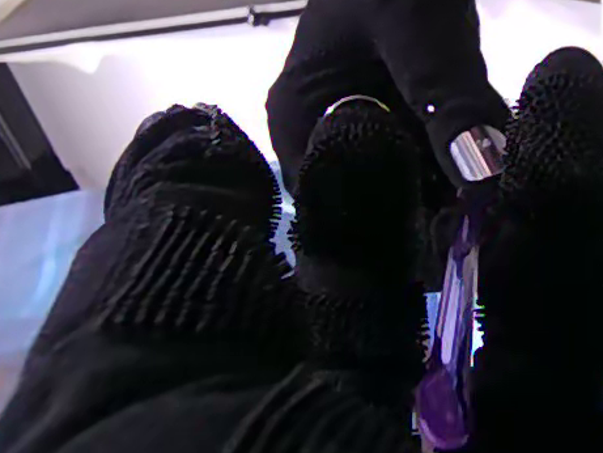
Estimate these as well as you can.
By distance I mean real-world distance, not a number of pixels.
- distance the spot at (123,87) to the spot at (28,127): 67.4 cm
- depth to the spot at (123,87): 312.6 cm
- measured depth of the spot at (28,127): 358.4 cm
- distance the spot at (200,272) to the spot at (56,261): 115.9 cm
